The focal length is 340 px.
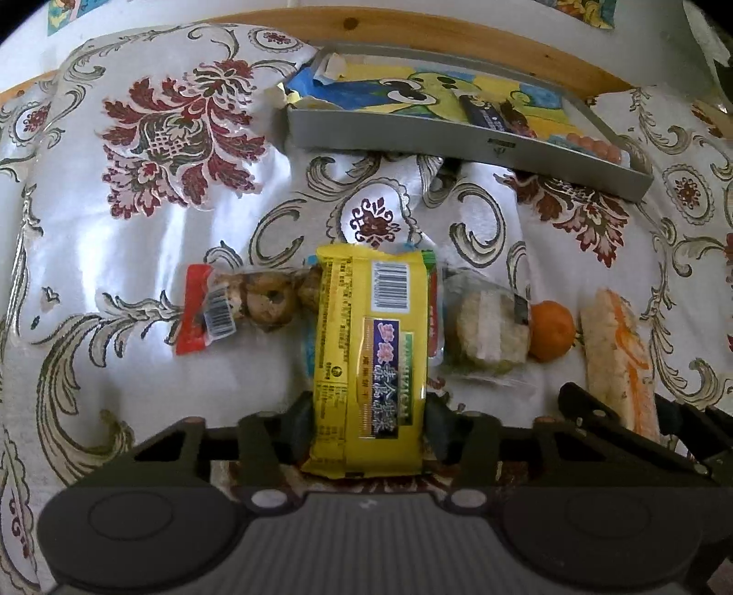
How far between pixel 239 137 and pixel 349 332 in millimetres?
195

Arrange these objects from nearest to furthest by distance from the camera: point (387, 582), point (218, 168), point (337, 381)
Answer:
point (387, 582), point (337, 381), point (218, 168)

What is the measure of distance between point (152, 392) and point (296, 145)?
209mm

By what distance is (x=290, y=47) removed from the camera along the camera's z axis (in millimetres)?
278

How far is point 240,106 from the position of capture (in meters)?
0.23

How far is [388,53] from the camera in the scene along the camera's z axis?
1.164ft

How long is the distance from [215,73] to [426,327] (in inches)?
11.55

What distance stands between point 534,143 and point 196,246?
0.863ft

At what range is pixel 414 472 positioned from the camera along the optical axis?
138 mm

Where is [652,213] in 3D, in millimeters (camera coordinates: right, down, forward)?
(300, -110, 253)

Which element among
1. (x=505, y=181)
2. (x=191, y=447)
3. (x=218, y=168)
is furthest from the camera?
(x=505, y=181)

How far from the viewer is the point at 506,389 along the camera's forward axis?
0.585 feet

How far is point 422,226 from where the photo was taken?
8.64 inches

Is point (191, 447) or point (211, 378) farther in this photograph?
point (211, 378)

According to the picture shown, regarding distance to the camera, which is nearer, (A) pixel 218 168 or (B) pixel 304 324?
(B) pixel 304 324

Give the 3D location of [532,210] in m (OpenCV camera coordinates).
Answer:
(0.127, -0.084, 0.234)

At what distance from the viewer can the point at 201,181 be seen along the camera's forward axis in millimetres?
207

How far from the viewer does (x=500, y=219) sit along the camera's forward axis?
0.723 feet

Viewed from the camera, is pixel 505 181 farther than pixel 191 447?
Yes

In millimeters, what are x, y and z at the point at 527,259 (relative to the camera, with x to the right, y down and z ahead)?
(113, -42, 223)

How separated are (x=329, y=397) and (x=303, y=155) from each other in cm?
20.6

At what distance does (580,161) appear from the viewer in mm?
229

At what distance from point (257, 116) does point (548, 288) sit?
0.885 feet
